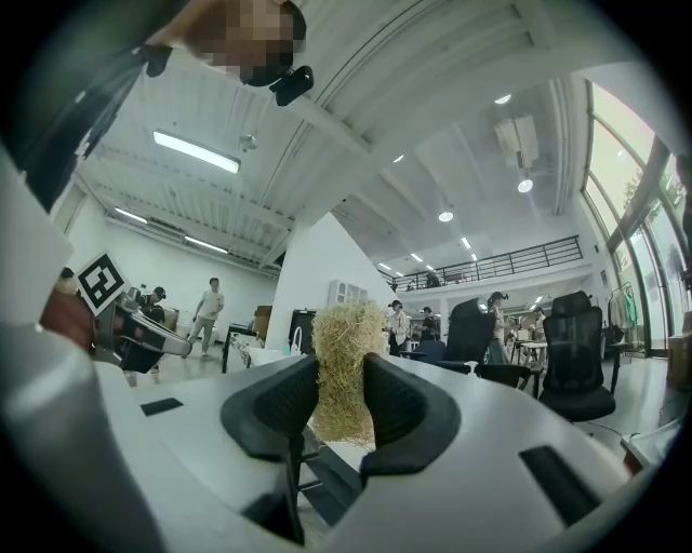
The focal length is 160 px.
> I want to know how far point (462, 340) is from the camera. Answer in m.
1.06
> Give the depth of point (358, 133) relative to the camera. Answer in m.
1.30
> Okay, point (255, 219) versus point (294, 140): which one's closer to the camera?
point (294, 140)
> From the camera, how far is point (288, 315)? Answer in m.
2.16
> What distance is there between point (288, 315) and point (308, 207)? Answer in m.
1.58
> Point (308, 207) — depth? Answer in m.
2.30
